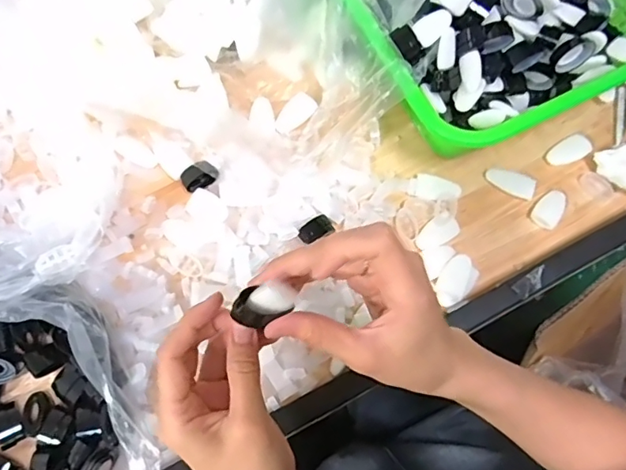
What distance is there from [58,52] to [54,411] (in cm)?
33.5

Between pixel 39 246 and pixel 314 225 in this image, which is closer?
pixel 39 246

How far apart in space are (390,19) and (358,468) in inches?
16.67

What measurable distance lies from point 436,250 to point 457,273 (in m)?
0.027

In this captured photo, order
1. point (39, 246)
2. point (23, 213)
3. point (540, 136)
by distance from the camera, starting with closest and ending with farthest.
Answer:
point (39, 246)
point (23, 213)
point (540, 136)

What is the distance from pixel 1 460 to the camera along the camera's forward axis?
0.365 meters

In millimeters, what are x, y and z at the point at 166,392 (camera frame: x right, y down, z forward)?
(-81, 87, 273)

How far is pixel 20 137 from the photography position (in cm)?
48.3

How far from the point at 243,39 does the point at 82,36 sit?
15.7cm

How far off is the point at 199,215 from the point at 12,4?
0.229 metres

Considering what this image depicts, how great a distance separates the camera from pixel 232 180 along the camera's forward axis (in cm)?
47.5

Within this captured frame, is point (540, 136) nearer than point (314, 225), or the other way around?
point (314, 225)

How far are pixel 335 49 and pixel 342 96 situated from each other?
0.147 ft

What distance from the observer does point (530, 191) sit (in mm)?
501

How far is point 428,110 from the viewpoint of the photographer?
44.4cm

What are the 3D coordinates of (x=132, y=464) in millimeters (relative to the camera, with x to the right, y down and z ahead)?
(-128, 163, 349)

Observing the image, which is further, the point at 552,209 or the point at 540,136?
the point at 540,136

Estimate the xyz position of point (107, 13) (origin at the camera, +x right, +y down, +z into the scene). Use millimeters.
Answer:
(-200, -216, 490)

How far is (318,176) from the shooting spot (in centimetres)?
48.4

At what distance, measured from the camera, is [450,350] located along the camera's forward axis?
29.6 cm

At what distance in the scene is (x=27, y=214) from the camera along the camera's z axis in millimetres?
435

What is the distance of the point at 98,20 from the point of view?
0.489 m

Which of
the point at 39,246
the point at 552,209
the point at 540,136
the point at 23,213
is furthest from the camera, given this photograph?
the point at 540,136
